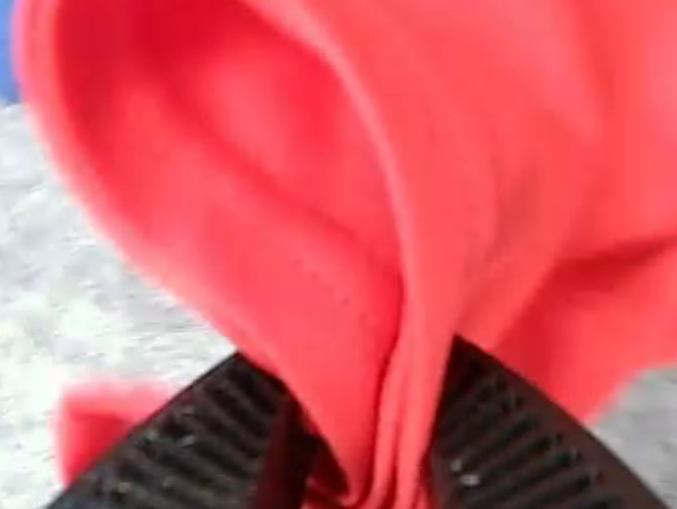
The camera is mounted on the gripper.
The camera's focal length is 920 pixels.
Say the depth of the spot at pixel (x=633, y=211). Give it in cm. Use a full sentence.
The distance from the camera to the spot at pixel (x=633, y=211) comes out to 17.3 cm.
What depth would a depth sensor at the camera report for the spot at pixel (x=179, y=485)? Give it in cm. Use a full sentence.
The distance from the camera to the spot at pixel (x=179, y=485) comes out to 9.5 cm.
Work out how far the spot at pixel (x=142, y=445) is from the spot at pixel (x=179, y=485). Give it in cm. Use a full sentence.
The distance of the spot at pixel (x=142, y=445) from the spot at pixel (x=179, y=485) is about 0.8 cm.
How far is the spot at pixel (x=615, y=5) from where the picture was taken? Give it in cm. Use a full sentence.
From the viewpoint of this photo, the spot at pixel (x=615, y=5) is 15.5 cm away.
